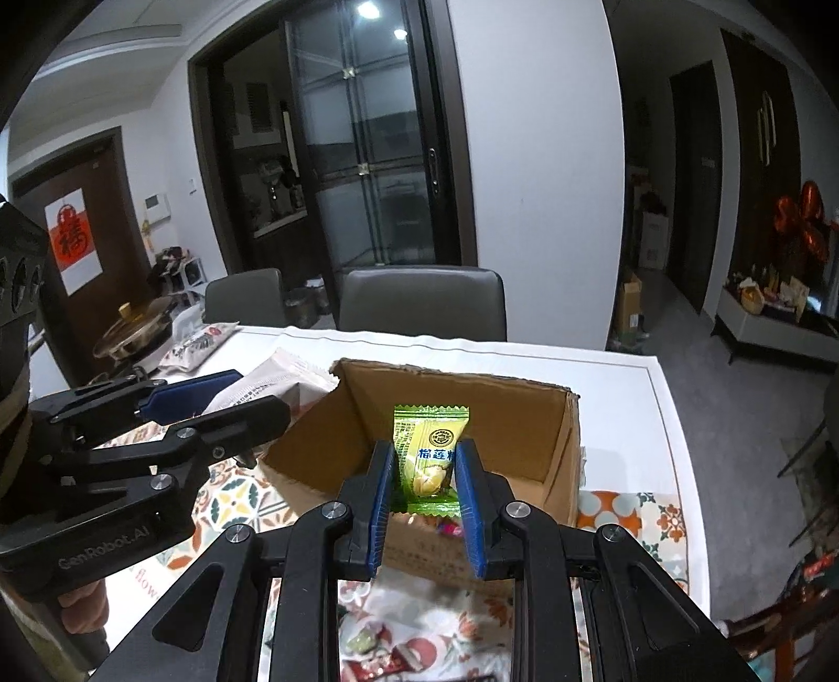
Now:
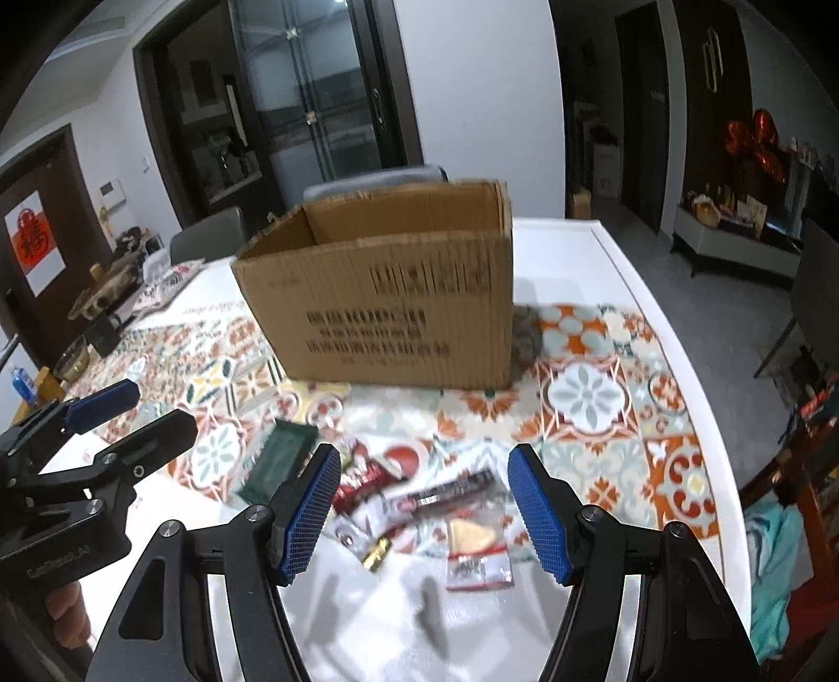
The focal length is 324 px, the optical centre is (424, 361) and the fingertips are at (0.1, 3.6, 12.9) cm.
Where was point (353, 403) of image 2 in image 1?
[382, 585]
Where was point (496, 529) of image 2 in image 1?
out of view
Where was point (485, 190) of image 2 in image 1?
[553, 395]
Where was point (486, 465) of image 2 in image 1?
[494, 669]
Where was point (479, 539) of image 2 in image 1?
out of view
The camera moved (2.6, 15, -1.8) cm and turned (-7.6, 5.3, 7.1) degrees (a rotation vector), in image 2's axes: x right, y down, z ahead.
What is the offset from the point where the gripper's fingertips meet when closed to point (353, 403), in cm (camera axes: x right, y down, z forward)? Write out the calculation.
Match in image 1: (382, 585)
Lens distortion: too large to triangulate
Estimated depth ≈ 30.3 cm
Right of the camera ≈ -6.8 cm
Down from the camera ≈ 4.0 cm
Offset = (right, down, depth) - fingertips = (-6.8, 4.0, 30.3) - (0.1, 3.6, 12.9) = (-6.9, 0.4, 17.4) cm
Between the fingers? no
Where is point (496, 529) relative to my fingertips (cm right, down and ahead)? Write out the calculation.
Match in image 1: out of view, so can't triangulate
Estimated depth ≈ 19.4 cm
Right of the camera ≈ 4.8 cm
Down from the camera ≈ 11.3 cm
Offset = (right, down, depth) - fingertips = (4.8, 11.3, 19.4) - (0.1, 3.6, 12.9) = (4.7, 7.7, 6.5) cm
Between the fingers? no
